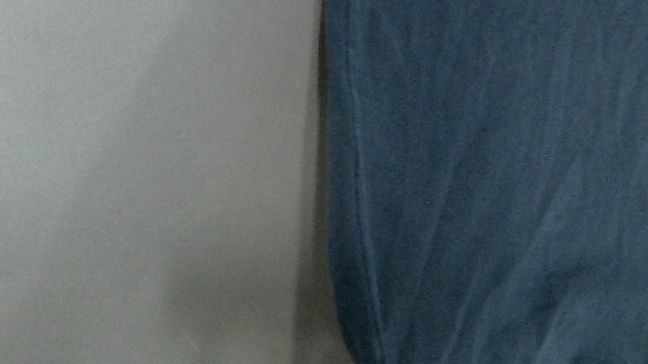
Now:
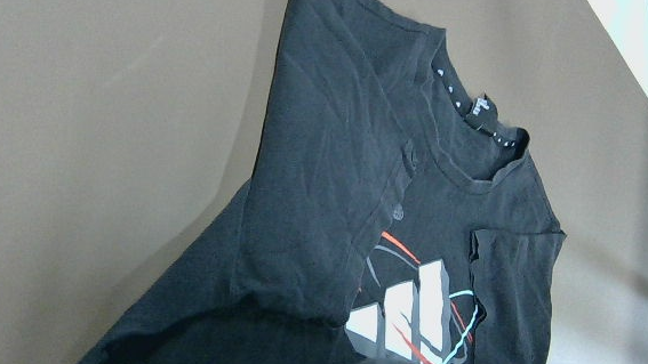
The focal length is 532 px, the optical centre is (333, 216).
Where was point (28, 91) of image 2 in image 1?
out of view
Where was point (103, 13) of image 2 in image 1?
out of view
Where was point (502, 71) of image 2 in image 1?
out of view
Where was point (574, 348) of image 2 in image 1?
out of view
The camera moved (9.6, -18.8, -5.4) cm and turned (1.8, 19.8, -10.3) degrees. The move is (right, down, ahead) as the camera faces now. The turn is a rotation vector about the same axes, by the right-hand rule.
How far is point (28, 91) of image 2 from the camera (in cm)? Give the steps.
Match in image 1: out of view, so can't triangulate
Estimated depth ~ 24.4 cm
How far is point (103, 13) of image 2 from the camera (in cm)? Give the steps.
Match in image 1: out of view, so can't triangulate
Estimated depth ~ 26.7 cm
